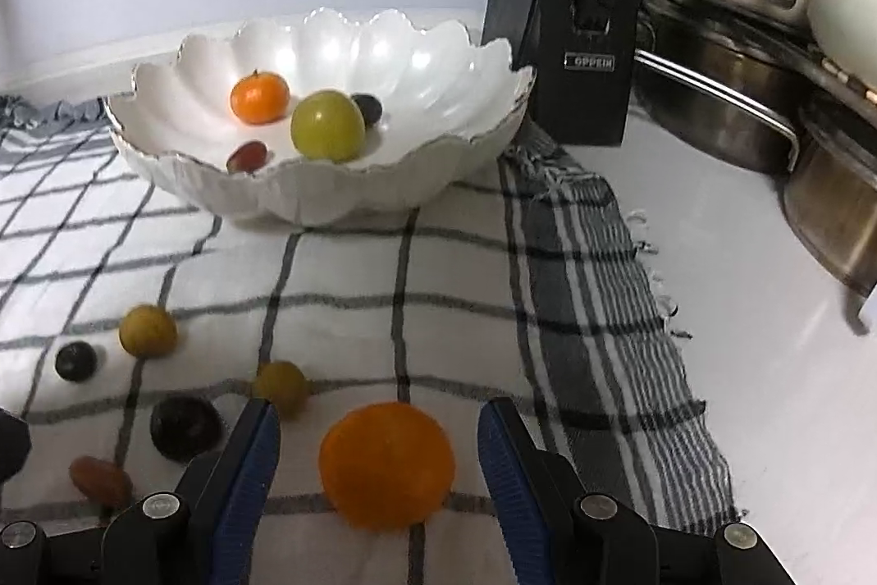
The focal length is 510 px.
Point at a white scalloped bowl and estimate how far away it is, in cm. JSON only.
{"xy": [451, 94], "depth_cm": 36.1}
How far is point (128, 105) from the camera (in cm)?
29.6
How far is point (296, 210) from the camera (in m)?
0.242
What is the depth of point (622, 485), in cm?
16.5
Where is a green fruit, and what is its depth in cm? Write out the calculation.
Pixel: (328, 128)
Edge pixels: (290, 120), (365, 130)
Size in the image = √((365 − 290)² + (130 − 120)²) = 76 px
Physical size ≈ 4.8 cm
Depth = focal length × physical size ÷ size in the image = 510 × 4.8 ÷ 76 = 32.2 cm
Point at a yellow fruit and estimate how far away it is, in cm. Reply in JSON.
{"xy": [146, 331], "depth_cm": 20.6}
